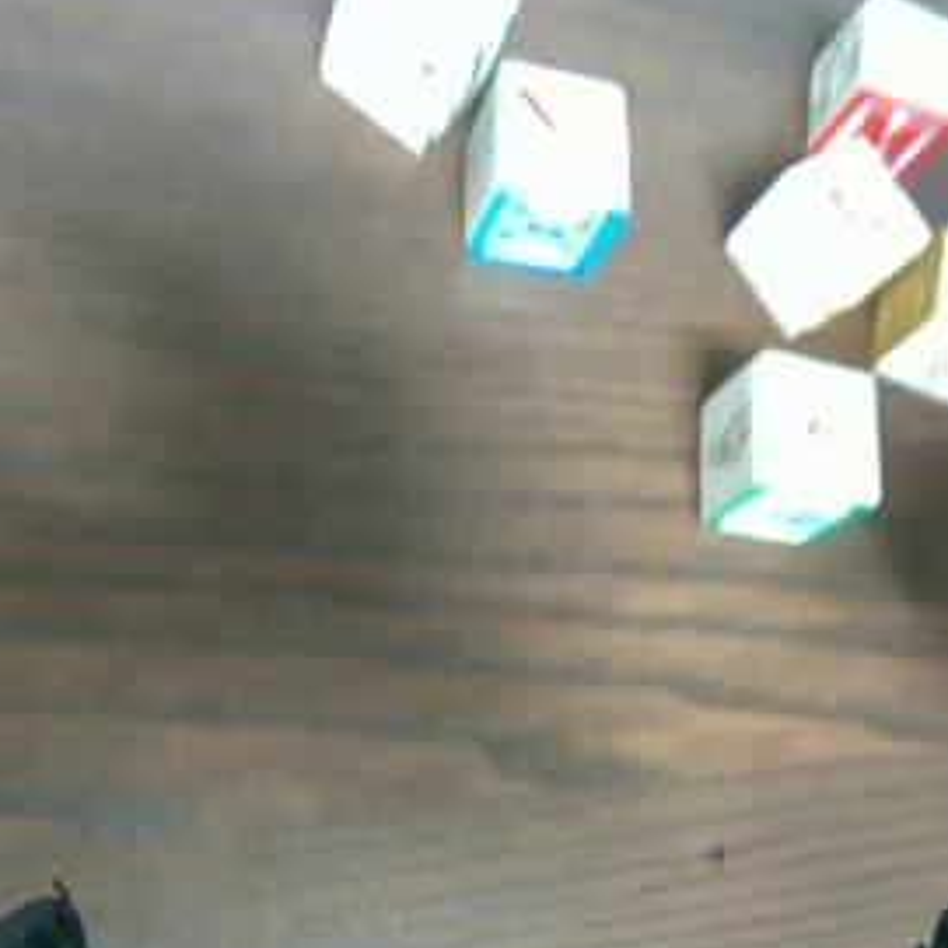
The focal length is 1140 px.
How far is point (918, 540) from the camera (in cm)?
28.3
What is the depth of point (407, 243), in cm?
26.2
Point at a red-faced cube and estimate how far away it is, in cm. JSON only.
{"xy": [893, 64], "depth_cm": 28.8}
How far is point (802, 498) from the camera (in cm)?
24.2
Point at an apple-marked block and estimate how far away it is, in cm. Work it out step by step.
Location: (792, 418)
Endpoints: (790, 355), (790, 543)
Apparent size = 543 - 355 = 188 px
True size: about 4.3 cm
Depth = focal length * true size / apparent size = 1140 * 4.3 / 188 = 26.1 cm
